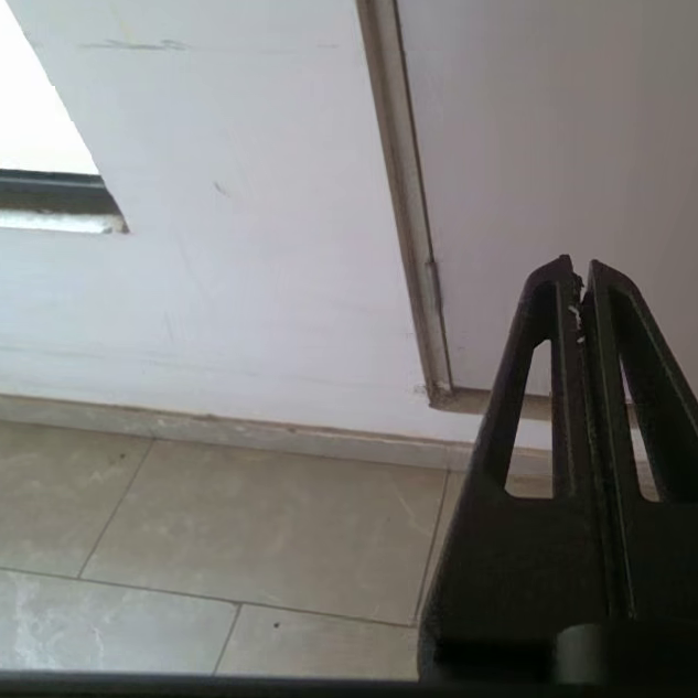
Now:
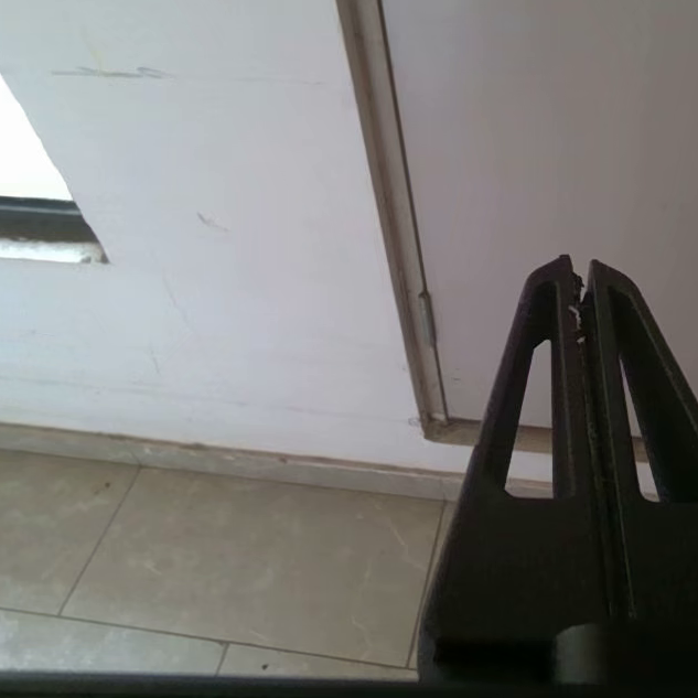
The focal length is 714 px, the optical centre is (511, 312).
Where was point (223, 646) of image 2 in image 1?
[236, 606]
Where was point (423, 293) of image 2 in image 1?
[430, 261]
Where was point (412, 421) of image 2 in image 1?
[418, 390]
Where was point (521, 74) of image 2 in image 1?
[523, 45]
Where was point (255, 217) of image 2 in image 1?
[270, 186]
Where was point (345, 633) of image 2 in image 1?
[354, 594]
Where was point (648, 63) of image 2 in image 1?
[643, 33]
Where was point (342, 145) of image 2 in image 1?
[354, 114]
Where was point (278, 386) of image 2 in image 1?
[289, 356]
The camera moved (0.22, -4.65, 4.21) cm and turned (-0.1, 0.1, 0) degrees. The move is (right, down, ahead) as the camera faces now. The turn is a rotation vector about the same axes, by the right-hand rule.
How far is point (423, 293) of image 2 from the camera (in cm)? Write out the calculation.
In image 1: (430, 261)
Lens distortion: small
Without the rotation = (430, 261) rotated by (0.1, -0.1, 0) degrees = (429, 260)
Shift in y = 260 - 293 = -33 px
Pixels from centre = 260 - 312 = -52 px
Depth = (focal length × move down - pixels from centre × move ahead) / shift = (714 × (-4.65) - (-52) × 4.21) / (-33) = (-3320.1 - (-218.92)) / (-33) = -3101.18 / (-33) = 94.0 cm
